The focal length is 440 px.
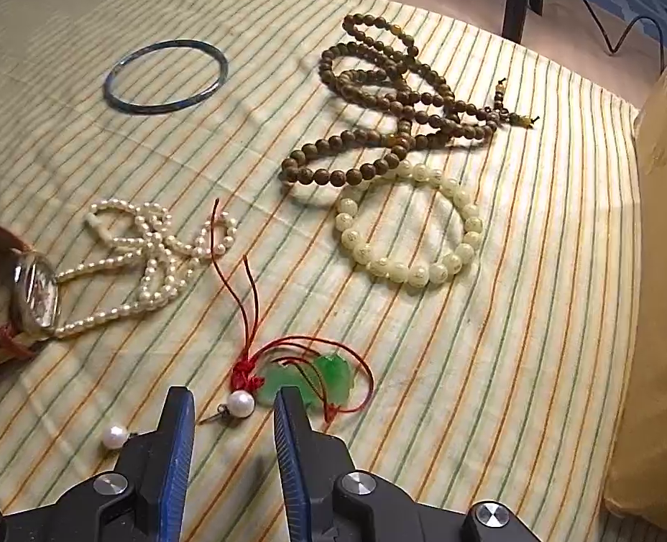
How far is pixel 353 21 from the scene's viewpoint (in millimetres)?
224

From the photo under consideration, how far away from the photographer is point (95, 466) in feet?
0.386

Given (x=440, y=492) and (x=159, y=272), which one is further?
(x=159, y=272)

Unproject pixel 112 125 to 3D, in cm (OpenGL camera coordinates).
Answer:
(-10.7, 7.4, -19.2)

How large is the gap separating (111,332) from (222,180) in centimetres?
7.8

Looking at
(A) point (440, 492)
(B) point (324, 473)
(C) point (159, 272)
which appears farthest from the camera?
(C) point (159, 272)

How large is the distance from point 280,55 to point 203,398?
0.632ft

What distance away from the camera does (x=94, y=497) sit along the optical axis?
0.064 m

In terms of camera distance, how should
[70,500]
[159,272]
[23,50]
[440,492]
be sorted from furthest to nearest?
[23,50]
[159,272]
[440,492]
[70,500]

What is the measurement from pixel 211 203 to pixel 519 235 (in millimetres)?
133

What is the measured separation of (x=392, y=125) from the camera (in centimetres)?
21.0

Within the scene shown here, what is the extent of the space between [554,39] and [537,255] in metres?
0.260

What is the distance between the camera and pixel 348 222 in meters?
0.172

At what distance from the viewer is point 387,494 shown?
77 mm

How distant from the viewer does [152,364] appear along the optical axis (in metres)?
0.138

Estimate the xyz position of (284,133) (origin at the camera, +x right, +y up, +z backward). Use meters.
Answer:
(-0.021, 0.064, -0.198)

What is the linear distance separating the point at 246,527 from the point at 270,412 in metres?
0.038

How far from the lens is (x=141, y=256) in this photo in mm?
157

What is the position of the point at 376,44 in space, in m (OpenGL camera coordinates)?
(0.032, 0.133, -0.239)

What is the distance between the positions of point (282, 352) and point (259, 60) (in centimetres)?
17.0

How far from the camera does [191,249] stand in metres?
0.160

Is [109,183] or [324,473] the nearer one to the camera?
[324,473]

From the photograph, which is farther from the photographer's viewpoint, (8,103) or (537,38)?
(537,38)
